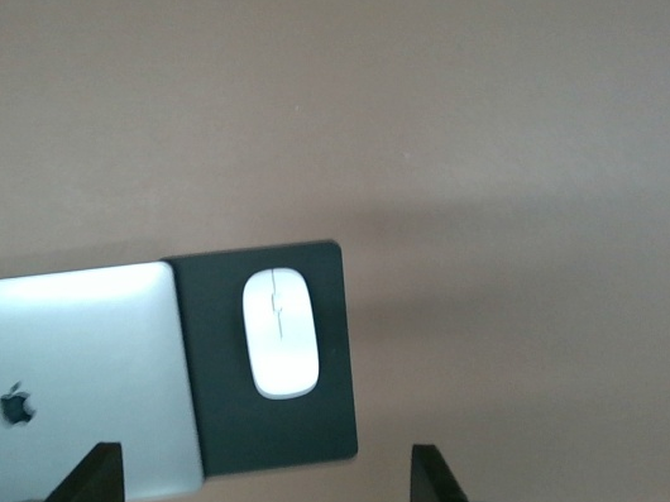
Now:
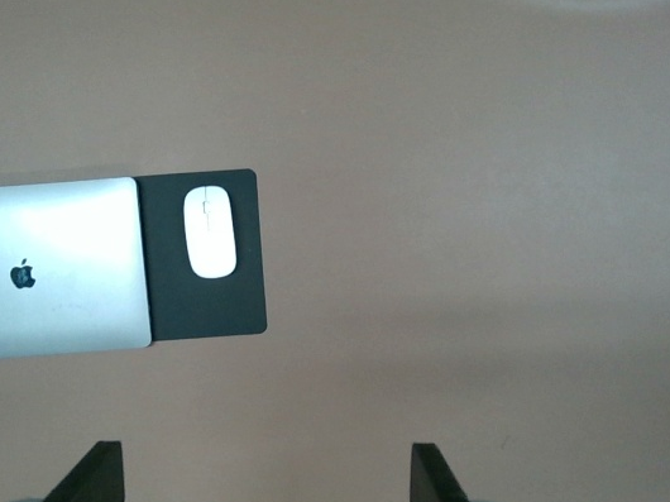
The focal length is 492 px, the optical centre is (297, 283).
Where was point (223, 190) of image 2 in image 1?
[297, 274]
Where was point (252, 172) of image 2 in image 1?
[335, 245]
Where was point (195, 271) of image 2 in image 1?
[261, 388]
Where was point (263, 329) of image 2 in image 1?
[352, 454]
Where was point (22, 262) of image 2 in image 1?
[13, 388]
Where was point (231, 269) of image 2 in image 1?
[312, 384]
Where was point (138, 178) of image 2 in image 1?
[174, 261]
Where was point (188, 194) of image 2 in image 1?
[249, 281]
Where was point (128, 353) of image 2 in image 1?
[172, 498]
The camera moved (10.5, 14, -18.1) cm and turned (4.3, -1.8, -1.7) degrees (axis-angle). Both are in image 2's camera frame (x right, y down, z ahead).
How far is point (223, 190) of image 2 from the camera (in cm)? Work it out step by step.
In image 1: (297, 274)
Lens distortion: small
Corrected for the turn = (297, 274) rotated by (-4.3, 1.8, 1.7) degrees = (312, 311)
Parallax in y = 311 − 190 = 121 px
Pixels from centre = 311 − 283 = 28 px
Depth = (focal length × move down − pixels from centre × move ahead) / parallax = (492 × 14 − 28 × (-18.1)) / 121 = (6888 − (-506.8)) / 121 = 7394.8 / 121 = 61.1 cm
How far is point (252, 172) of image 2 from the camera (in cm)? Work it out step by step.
In image 1: (335, 245)
Lens distortion: small
Corrected for the turn = (335, 245) rotated by (-4.3, 1.8, 1.7) degrees = (351, 283)
Parallax in y = 283 − 172 = 111 px
Pixels from centre = 283 − 283 = 0 px
Depth = (focal length × move down − pixels from centre × move ahead) / parallax = (492 × 14 − 0 × (-18.1)) / 111 = (6888 − 0) / 111 = 6888 / 111 = 62.1 cm
